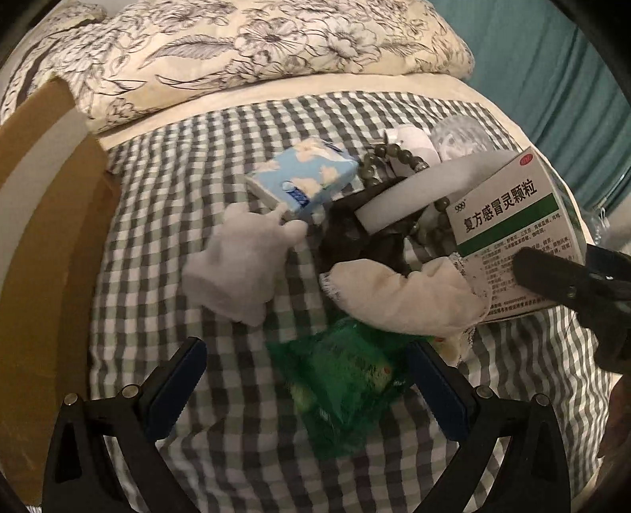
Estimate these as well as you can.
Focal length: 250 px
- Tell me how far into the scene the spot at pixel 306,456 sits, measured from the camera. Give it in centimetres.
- around 9.4 centimetres
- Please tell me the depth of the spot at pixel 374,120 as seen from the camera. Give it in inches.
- around 9.2 inches
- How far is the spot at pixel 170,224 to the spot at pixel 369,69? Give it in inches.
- around 15.4 inches
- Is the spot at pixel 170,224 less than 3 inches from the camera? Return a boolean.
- false
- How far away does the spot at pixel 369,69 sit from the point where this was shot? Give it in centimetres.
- around 32.1 centimetres
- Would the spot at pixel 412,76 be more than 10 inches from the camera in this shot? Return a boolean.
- true
